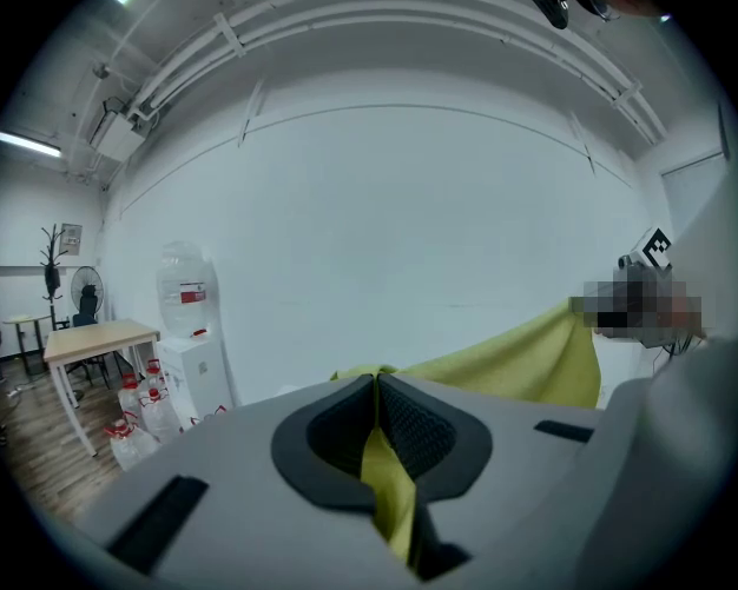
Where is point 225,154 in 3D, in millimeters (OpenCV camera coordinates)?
(-927, -900, 769)

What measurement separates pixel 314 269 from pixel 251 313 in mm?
418

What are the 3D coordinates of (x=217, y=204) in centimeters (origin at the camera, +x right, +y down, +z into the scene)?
(-90.2, -53.6, 79.4)

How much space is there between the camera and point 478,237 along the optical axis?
702mm

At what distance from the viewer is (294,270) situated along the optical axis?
2.563 feet

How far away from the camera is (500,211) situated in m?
0.679

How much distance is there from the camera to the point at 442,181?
2.283ft

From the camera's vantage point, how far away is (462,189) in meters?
0.689

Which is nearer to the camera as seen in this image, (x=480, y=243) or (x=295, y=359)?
(x=480, y=243)

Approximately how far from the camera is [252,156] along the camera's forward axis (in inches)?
29.79

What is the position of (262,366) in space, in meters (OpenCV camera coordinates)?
(-0.567, 0.387, 0.831)

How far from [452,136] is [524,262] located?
2.389 feet

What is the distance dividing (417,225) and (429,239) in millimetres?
80

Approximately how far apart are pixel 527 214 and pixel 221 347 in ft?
5.898

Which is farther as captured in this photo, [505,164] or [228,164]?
[228,164]

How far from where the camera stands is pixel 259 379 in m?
0.839

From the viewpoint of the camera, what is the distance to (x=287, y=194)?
758 millimetres

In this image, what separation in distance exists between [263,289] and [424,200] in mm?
866

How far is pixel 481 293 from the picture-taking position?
28.25 inches

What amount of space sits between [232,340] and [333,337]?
603 millimetres

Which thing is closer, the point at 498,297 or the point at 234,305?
the point at 498,297
